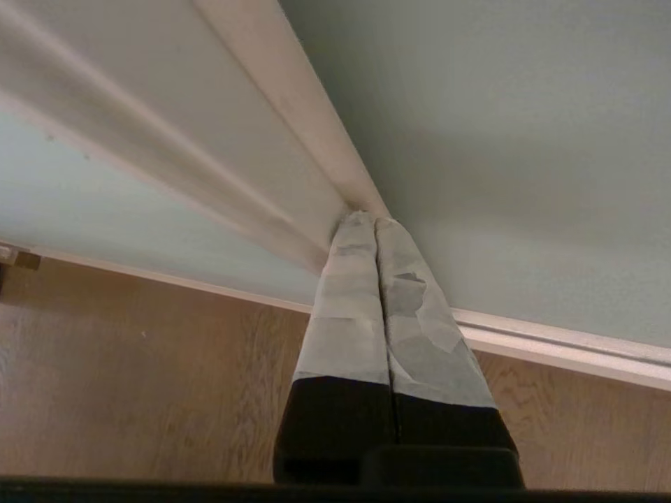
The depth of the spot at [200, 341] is 34.4 inches.
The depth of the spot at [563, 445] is 27.7 inches.
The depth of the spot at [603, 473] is 27.0 inches.
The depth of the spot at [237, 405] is 32.6 inches.
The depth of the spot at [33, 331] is 38.1 inches.
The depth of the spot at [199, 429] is 32.8 inches.
